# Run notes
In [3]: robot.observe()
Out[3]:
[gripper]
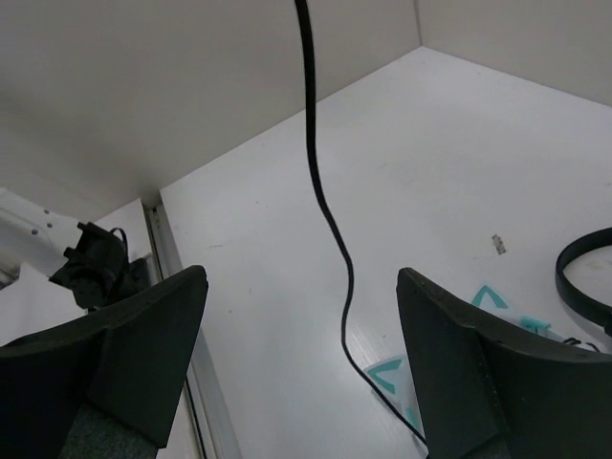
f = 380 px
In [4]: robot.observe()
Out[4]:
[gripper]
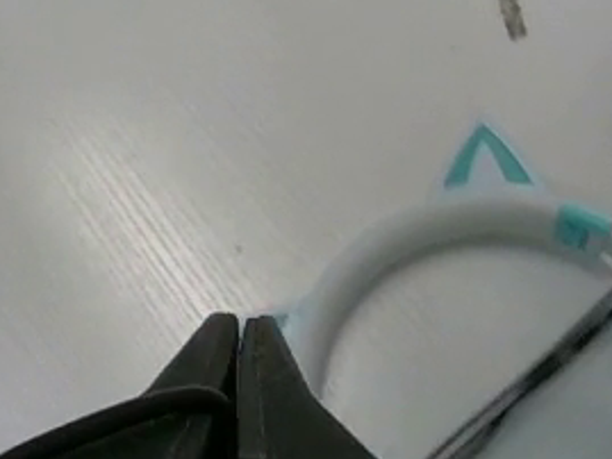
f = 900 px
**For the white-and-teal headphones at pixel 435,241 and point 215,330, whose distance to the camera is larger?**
white-and-teal headphones at pixel 435,241

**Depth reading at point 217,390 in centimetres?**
10.7

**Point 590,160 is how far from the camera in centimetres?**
43.0

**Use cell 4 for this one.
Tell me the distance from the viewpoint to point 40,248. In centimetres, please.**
41.7

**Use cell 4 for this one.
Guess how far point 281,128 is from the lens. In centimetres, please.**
43.8

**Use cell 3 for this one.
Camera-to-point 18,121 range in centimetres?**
62.8

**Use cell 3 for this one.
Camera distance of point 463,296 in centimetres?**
43.6

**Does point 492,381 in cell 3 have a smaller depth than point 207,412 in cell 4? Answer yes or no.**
Yes

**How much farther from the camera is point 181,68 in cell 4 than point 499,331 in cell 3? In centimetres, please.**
36.6

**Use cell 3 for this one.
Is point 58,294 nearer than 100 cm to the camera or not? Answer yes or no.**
Yes

